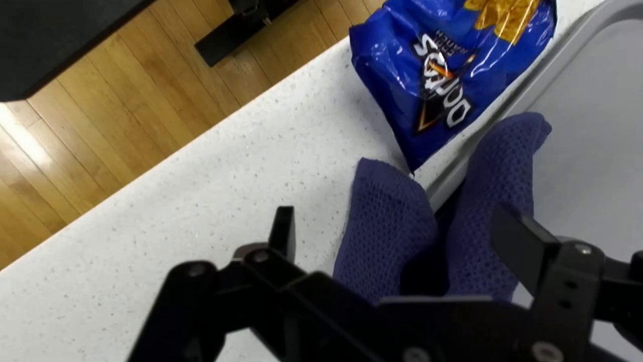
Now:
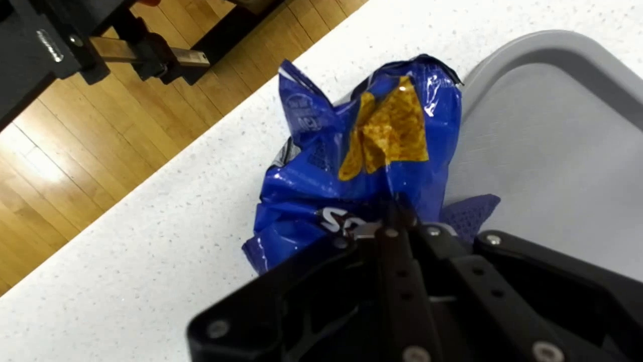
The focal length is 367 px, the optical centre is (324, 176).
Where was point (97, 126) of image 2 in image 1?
[107, 103]
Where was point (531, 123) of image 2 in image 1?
[623, 79]
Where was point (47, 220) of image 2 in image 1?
[43, 197]
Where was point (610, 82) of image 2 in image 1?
out of view
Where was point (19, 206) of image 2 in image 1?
[15, 180]
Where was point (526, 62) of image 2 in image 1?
[627, 16]
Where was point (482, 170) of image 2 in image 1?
[571, 122]
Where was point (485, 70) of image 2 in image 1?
[594, 18]
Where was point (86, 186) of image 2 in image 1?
[88, 164]
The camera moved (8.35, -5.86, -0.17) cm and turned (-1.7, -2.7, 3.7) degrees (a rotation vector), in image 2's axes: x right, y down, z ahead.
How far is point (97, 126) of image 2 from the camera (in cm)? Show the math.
Match in image 1: (107, 103)
Lens distortion: small
With the camera's turn undone = (107, 103) rotated by (1.7, 2.7, -3.7) degrees = (124, 107)
Disparity in x = 124 - 97 = 27 px
Pixels from centre = 124 - 324 = -200 px
Depth = (focal length * move right - pixels from centre * move ahead) / disparity = (367 * 8.35 - (-200) * (-0.17)) / 27 = (3064.45 - 34) / 27 = 3030.45 / 27 = 112.2 cm
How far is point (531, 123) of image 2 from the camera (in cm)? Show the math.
Match in image 1: (623, 79)
Lens distortion: small
With the camera's turn undone = (623, 79) rotated by (1.7, 2.7, -3.7) degrees = (648, 42)
Disparity in x = 648 - 531 = 117 px
Pixels from centre = 648 - 324 = 324 px
Depth = (focal length * move right - pixels from centre * move ahead) / disparity = (367 * 8.35 - 324 * (-0.17)) / 117 = (3064.45 - (-55.08)) / 117 = 3119.53 / 117 = 26.7 cm
